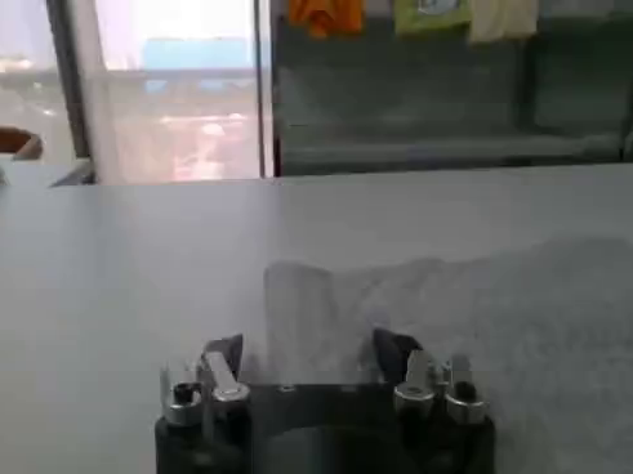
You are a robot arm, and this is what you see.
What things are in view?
A grey cloth on a pale table, a black gripper, some hanging fabric items and a bright window.
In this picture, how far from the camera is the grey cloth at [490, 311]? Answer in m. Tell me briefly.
Depth: 0.28 m.
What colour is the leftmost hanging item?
Orange
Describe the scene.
A black gripper with metal fittings is over a pale tabletop, with a rumpled grey cloth spread across the right side. Behind the table, a bright window is on the left and a few colourful fabric items hang at the top right.
